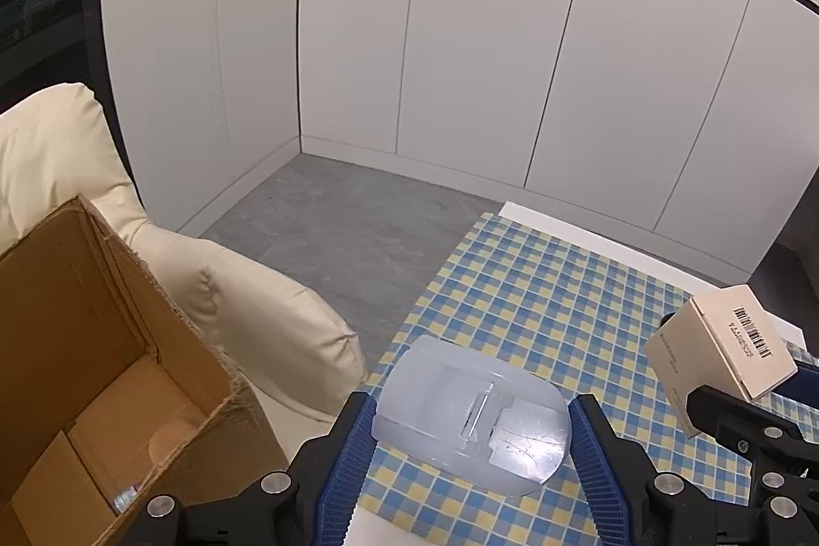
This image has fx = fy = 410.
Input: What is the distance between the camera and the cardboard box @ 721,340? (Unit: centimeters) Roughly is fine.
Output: 14cm
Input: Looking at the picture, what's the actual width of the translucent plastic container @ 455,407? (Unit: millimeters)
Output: 35mm
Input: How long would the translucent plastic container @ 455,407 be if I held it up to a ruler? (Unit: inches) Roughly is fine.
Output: 2in
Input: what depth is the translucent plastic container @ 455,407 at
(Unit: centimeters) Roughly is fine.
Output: 11cm
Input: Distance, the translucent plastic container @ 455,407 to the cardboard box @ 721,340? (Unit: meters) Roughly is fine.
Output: 0.11m
